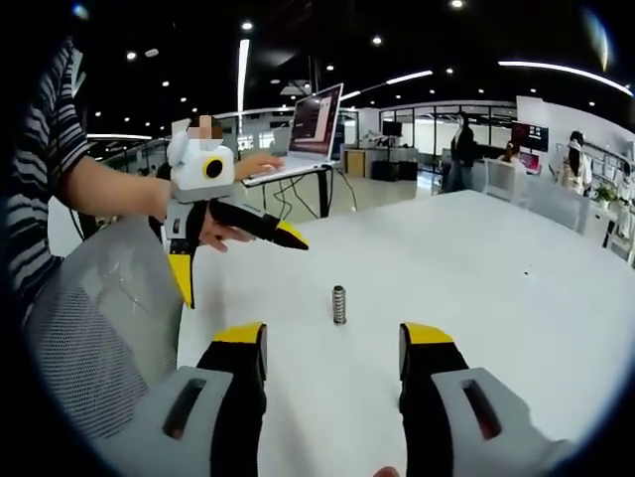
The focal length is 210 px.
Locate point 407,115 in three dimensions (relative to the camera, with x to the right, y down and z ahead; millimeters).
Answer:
(2279, -3328, 4856)

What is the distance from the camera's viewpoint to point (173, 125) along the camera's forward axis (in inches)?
152.99

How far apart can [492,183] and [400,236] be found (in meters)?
2.002

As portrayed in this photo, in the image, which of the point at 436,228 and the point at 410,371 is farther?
the point at 436,228

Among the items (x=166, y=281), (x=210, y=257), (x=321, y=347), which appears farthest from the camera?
(x=210, y=257)

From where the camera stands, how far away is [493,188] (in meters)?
1.617

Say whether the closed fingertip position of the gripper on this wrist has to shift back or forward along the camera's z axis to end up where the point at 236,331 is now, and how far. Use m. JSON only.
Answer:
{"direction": "back", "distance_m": 0.035}

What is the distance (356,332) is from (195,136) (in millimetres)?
309

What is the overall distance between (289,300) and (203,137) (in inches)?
9.85

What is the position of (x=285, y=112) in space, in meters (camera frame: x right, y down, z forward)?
(-1.040, -3.182, 4.733)

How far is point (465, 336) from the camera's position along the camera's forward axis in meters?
0.197

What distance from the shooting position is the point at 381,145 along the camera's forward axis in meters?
5.067

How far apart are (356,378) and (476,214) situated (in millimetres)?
677

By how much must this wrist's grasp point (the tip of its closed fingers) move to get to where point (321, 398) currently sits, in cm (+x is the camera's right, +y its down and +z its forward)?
(-0.7, 9.5, 3.1)

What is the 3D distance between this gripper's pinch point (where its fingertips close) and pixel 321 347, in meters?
0.115

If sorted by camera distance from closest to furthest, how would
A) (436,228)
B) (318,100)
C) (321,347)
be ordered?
(321,347) → (436,228) → (318,100)

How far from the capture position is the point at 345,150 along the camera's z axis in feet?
16.474

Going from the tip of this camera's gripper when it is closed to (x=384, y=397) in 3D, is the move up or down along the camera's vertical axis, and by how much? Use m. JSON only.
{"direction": "down", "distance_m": 0.093}

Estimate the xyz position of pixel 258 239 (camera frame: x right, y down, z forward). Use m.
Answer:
(-0.163, 0.011, 0.494)

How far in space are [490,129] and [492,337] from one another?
5.662 m

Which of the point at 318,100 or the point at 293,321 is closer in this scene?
the point at 293,321

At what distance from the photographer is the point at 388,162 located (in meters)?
4.778

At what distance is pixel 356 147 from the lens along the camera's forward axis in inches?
207.32

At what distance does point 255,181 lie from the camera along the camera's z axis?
499 millimetres

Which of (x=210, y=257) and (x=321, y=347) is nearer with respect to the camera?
(x=321, y=347)

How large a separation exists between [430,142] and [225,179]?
5.799m

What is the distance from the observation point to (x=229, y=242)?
1.610 feet
